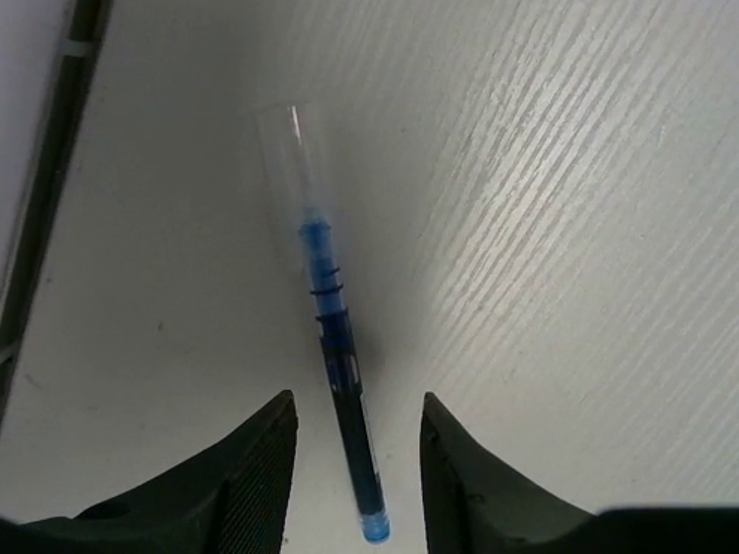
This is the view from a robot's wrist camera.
> In this image, is the blue pen @ <288, 132> less than 10 cm from the tips of the fingers?
Yes.
